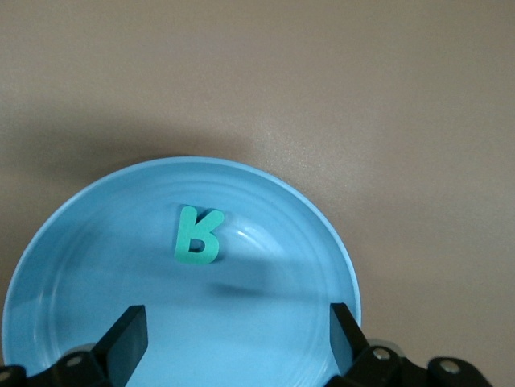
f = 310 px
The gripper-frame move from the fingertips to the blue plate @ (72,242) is 3.7 inches to the left, 1.3 inches up and 0.5 inches forward.
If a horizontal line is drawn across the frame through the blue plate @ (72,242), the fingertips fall below it.
